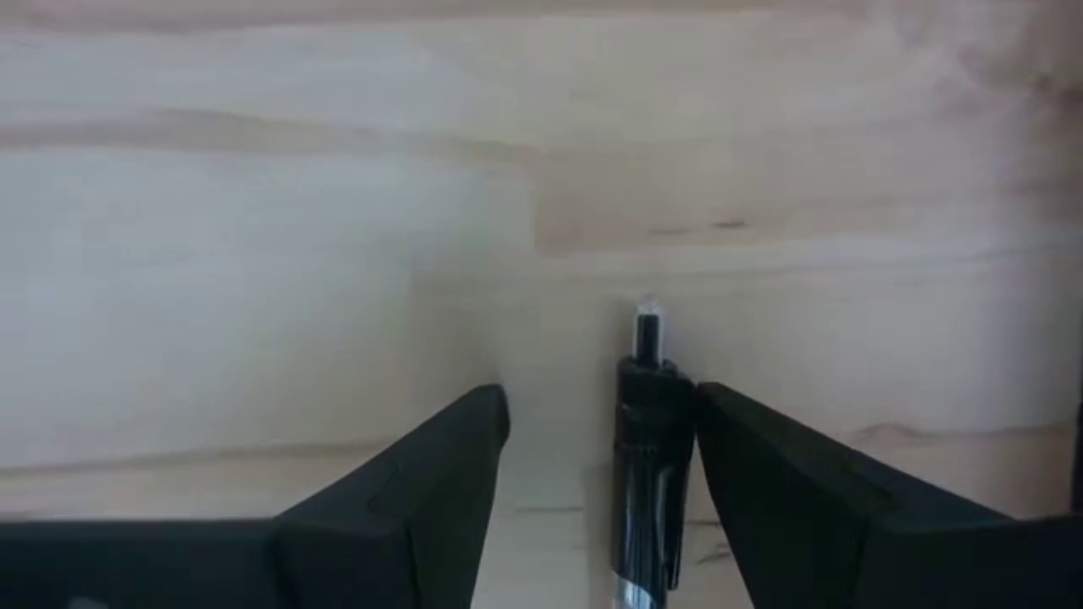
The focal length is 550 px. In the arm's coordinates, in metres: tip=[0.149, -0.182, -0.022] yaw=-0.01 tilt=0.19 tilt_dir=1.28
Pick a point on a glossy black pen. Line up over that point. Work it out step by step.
Glossy black pen: at (652, 457)
Where the gripper would land: (595, 401)
Gap right in the picture ~ 0.009 m
Gap up in the picture ~ -0.007 m
Picture right, in the arm's axes = (cos(yaw), sin(yaw)) = (cos(-0.01), sin(-0.01)) = (1.000, -0.010)
Picture up, in the arm's axes = (-sin(yaw), cos(yaw)) = (0.010, 1.000)
Move = gap right * picture right + gap up * picture up = 0.009 * (1.000, -0.010) + (-0.007) * (0.010, 1.000) = (0.009, -0.007) m
Target = tip + move = (0.149, -0.182) + (0.009, -0.007) = (0.158, -0.189) m
Length of the move = sqrt(0.009**2 + (-0.007)**2) = 0.011 m
Already lined up (within 0.02 m)? 0.011 < 0.02, so yes
